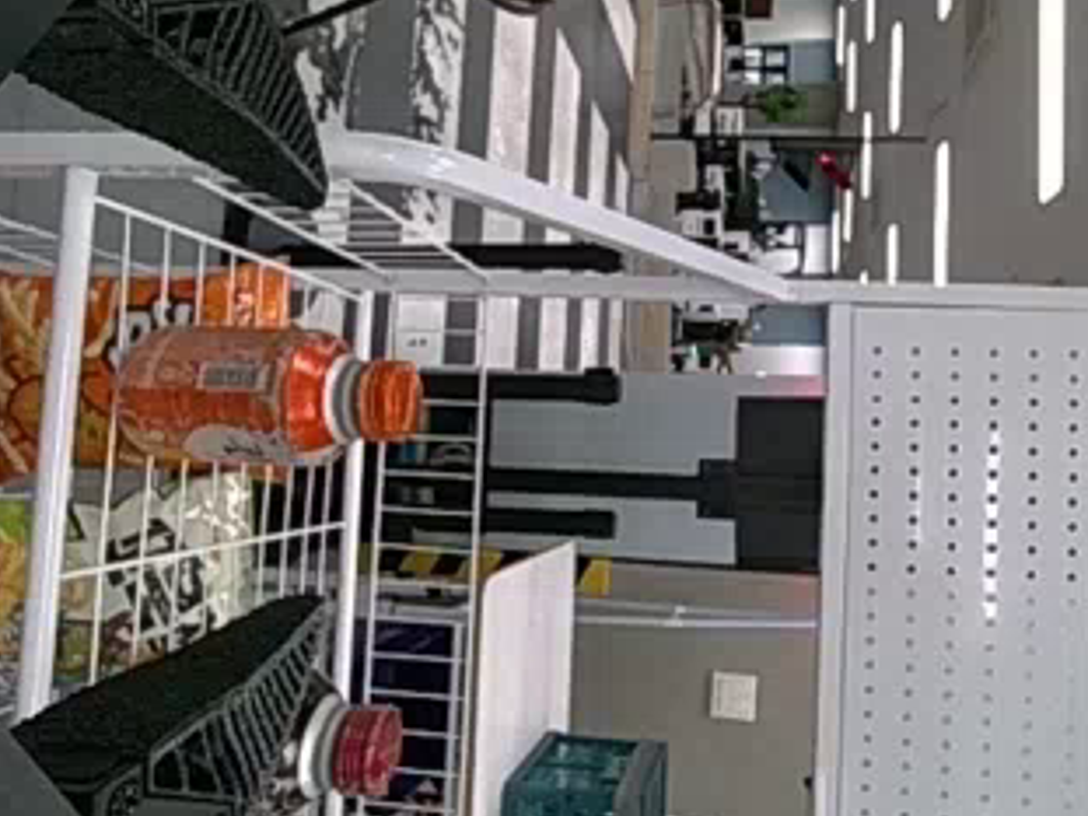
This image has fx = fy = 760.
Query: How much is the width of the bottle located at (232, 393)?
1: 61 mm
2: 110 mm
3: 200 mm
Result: 1
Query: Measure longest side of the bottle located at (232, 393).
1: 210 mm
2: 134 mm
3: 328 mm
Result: 2
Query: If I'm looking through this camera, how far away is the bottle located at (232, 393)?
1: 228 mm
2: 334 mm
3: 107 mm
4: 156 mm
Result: 2
